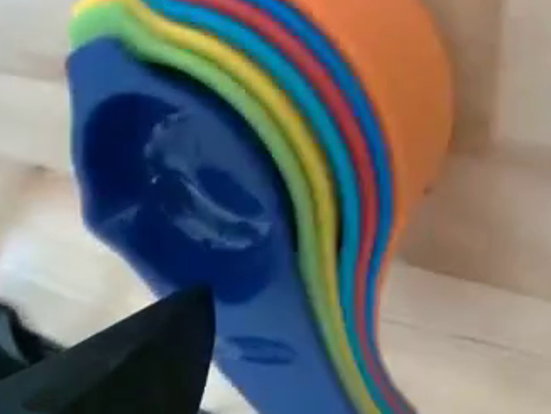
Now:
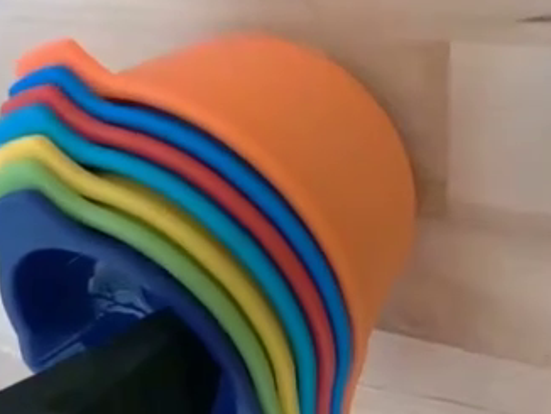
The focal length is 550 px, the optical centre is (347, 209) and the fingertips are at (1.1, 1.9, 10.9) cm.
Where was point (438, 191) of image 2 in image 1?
[481, 130]
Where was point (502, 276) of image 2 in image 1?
[535, 213]
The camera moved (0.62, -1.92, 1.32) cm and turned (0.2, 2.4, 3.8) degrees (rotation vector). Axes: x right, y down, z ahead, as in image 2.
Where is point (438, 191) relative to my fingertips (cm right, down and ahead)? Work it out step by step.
In image 1: (481, 130)
Lens distortion: small
Corrected for the turn = (481, 130) rotated by (-0.2, -2.4, -3.8) degrees = (451, 125)
Parallax in y = 125 - 191 = -66 px
Pixels from centre = 125 - 209 = -84 px
Depth = (focal length · move down - pixels from centre · move ahead) / parallax = (550 · (-1.92) - (-84) · 1.32) / (-66) = (-1056 - (-110.88)) / (-66) = -945.12 / (-66) = 14.3 cm
Right of the camera = (x - centre x) · depth / focal length = (438 - 347) · 14.3 / 550 = 2.4 cm
Down from the camera = (y - centre y) · depth / focal length = (191 - 209) · 14.3 / 550 = -0.5 cm
From the fingertips = (right, down, depth) - fingertips = (2.4, -0.5, 14.3) - (1.1, 1.9, 10.9) = (1.3, -2.4, 3.4) cm
Is that point where the fingertips would close? no
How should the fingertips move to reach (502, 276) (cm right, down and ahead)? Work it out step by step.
In image 1: (535, 213)
Lens distortion: small
Corrected for the turn = (535, 213) rotated by (-0.2, -2.4, -3.8) degrees = (510, 203)
Parallax in y = 203 - 276 = -73 px
Pixels from centre = 203 - 209 = -6 px
Depth = (focal length · move down - pixels from centre · move ahead) / parallax = (550 · (-1.92) - (-6) · 1.32) / (-73) = (-1056 - (-7.92)) / (-73) = -1048.08 / (-73) = 14.4 cm
Right of the camera = (x - centre x) · depth / focal length = (502 - 347) · 14.4 / 550 = 4.1 cm
Down from the camera = (y - centre y) · depth / focal length = (276 - 209) · 14.4 / 550 = 1.8 cm
From the fingertips = (right, down, depth) - fingertips = (4.1, 1.8, 14.4) - (1.1, 1.9, 10.9) = (3.0, -0.1, 3.5) cm
Is that point where the fingertips would close? no
